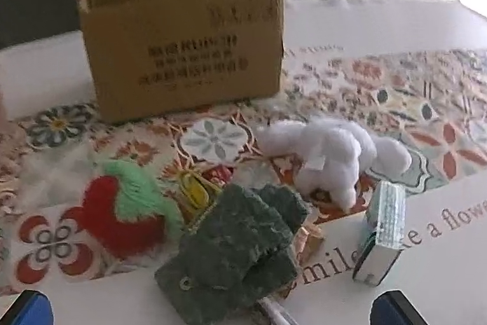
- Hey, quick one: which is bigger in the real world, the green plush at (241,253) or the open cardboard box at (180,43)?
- the open cardboard box
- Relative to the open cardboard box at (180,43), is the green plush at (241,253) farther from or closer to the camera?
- closer
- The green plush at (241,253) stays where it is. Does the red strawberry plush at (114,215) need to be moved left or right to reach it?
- right
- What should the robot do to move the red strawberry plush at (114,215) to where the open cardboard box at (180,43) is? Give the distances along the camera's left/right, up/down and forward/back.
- 4.2 cm to the right; 18.1 cm up; 12.0 cm forward
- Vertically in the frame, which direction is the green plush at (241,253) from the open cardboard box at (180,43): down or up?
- down
